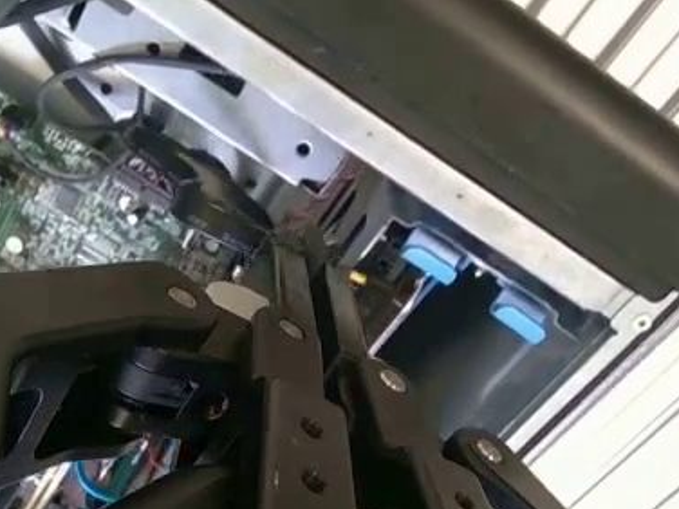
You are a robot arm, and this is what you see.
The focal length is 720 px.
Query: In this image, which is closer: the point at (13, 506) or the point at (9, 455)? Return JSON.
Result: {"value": "point at (9, 455)"}
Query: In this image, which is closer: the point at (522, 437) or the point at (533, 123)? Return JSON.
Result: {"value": "point at (533, 123)"}
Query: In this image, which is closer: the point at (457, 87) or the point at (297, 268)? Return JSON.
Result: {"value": "point at (297, 268)"}
